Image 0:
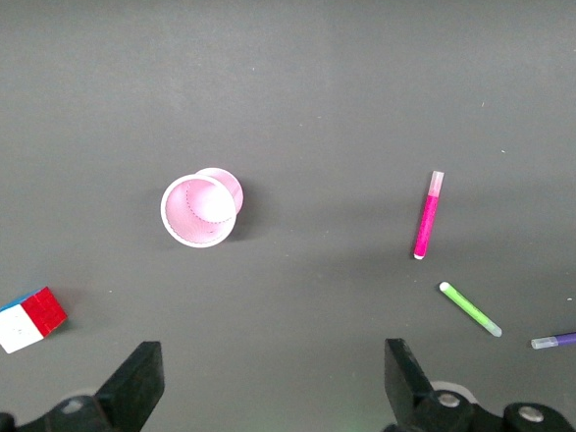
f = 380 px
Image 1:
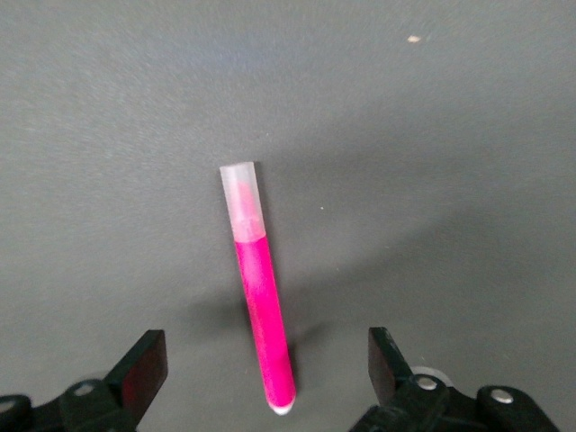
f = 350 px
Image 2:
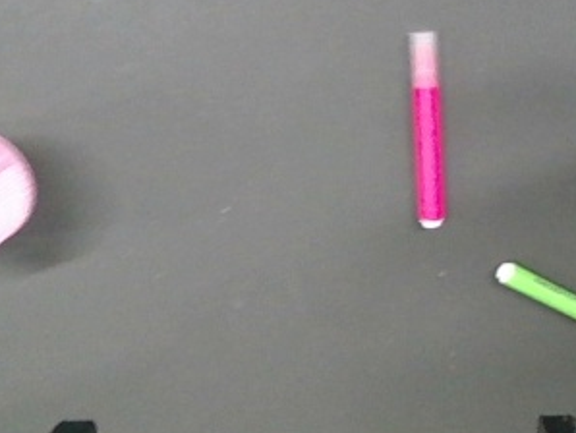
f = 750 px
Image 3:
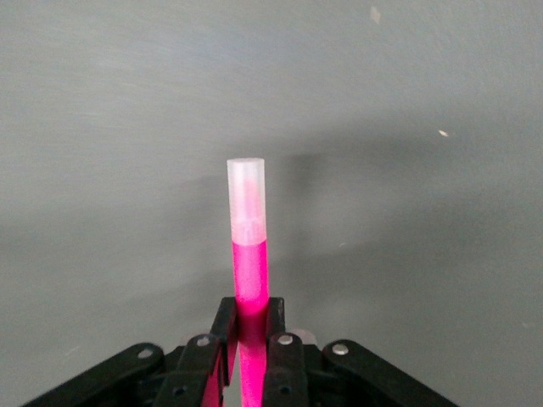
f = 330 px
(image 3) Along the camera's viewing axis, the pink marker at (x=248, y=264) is 14.4cm out.
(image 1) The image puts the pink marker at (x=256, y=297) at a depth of 17.0cm.
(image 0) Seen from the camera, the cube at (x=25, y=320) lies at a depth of 53.9cm.
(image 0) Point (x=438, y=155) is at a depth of 53.4cm.
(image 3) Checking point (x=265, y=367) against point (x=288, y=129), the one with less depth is point (x=265, y=367).
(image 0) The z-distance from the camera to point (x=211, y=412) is 64.5cm.
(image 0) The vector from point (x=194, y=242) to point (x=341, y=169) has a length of 22.8cm.
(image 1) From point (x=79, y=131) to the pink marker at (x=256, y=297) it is 11.2cm.
